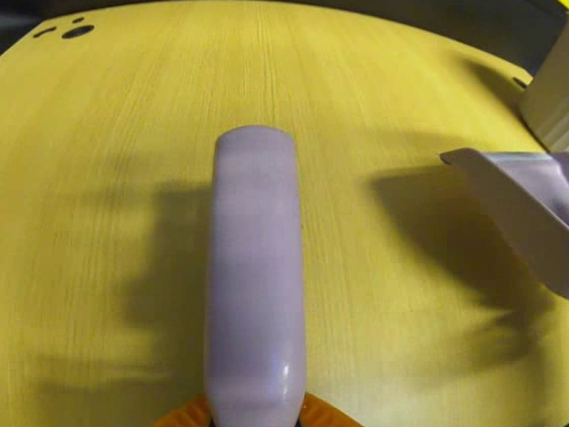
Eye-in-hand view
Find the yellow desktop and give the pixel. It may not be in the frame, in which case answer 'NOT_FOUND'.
(28,279)
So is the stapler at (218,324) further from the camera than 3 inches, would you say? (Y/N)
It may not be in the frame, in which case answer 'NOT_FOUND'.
NOT_FOUND
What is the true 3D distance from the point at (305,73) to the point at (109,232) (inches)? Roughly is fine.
~11 inches
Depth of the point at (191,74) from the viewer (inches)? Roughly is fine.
~12 inches
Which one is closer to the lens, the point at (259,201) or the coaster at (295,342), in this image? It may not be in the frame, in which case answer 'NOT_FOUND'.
NOT_FOUND
